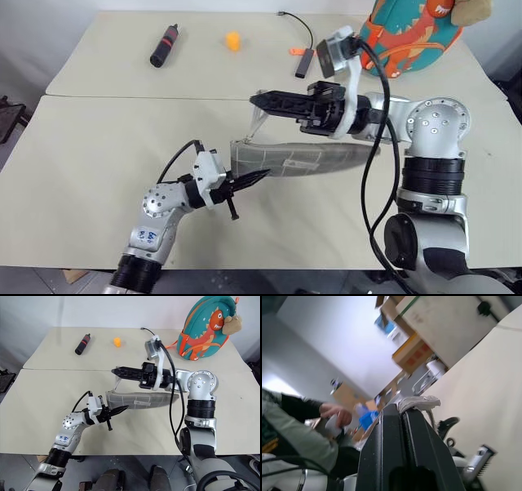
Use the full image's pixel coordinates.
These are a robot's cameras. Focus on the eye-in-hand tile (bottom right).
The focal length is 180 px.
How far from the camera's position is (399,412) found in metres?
0.083

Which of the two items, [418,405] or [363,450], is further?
[418,405]

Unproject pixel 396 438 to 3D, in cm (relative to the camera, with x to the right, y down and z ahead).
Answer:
(0.2, 1.6, 6.5)

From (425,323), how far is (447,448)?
3.319 feet

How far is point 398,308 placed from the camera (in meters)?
0.961

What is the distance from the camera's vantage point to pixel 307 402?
85.1cm

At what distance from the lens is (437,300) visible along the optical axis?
0.920 meters

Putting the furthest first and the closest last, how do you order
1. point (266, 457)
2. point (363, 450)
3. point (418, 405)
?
point (266, 457)
point (418, 405)
point (363, 450)

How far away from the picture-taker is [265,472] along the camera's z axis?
0.264m

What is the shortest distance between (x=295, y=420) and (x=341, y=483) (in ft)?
1.655

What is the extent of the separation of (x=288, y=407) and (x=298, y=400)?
50 mm

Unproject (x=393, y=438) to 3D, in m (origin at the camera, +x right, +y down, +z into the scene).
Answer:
(0.001, 0.016, 0.065)

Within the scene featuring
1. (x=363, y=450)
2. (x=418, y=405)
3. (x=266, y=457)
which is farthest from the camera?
(x=266, y=457)

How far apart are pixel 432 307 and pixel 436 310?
27 mm

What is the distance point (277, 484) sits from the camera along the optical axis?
271mm

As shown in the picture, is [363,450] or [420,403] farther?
[420,403]

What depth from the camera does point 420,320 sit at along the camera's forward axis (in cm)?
97.8

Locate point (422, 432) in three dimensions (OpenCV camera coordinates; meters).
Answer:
(0.011, 0.014, 0.068)

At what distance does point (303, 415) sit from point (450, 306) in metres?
0.896

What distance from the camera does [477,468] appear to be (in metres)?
0.189

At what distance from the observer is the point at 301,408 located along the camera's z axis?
32.64 inches

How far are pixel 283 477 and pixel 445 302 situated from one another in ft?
3.199
